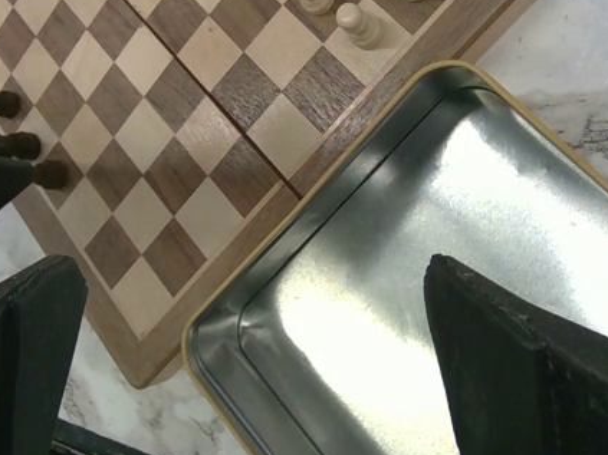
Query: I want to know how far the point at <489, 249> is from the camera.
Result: 282 mm.
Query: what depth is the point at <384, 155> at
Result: 292 mm.
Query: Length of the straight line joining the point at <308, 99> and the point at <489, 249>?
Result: 107 mm.
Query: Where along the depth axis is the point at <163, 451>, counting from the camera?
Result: 362 mm.
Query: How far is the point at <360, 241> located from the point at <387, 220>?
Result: 17 mm.
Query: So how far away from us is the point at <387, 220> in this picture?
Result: 301 mm.
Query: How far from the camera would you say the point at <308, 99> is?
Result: 292 mm.
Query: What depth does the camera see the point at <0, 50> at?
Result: 382 mm.
